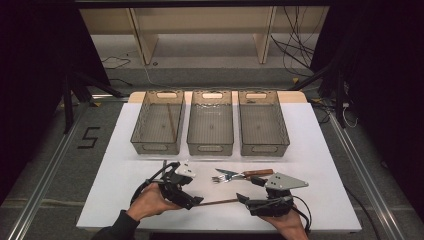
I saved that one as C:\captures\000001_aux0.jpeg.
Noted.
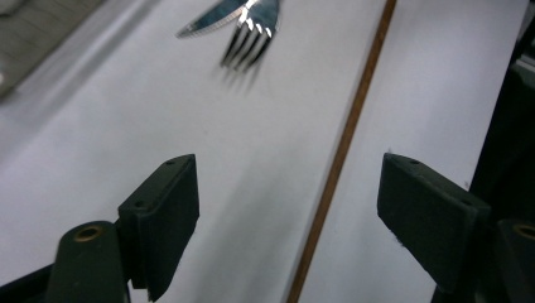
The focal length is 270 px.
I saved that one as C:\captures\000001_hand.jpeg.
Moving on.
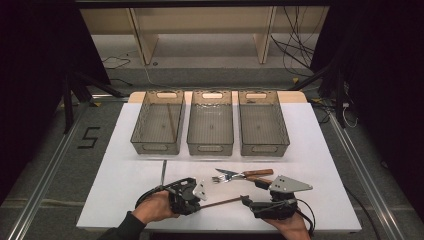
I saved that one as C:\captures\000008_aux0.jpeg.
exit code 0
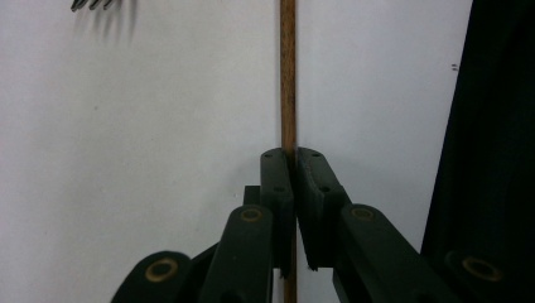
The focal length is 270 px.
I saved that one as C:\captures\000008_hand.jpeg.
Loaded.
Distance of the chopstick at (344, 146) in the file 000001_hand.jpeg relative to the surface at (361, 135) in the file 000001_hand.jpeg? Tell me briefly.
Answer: Roughly 0.5 inches.
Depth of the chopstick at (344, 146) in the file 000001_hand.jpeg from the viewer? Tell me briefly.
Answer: Somewhere near 6.1 inches.
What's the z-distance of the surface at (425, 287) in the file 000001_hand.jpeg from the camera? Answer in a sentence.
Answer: That's 5.4 inches.
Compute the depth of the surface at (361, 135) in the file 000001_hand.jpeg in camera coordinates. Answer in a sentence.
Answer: I'd say 6.3 inches.
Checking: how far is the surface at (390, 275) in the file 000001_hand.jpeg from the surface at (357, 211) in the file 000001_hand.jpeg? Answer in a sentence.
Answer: That's roughly 1.4 inches.
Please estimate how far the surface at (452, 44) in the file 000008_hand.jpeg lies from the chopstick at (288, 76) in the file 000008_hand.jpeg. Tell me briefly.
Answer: approx 2.8 inches
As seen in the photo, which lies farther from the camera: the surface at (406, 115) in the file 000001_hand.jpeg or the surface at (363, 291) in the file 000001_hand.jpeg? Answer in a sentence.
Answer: I think the surface at (406, 115) in the file 000001_hand.jpeg.
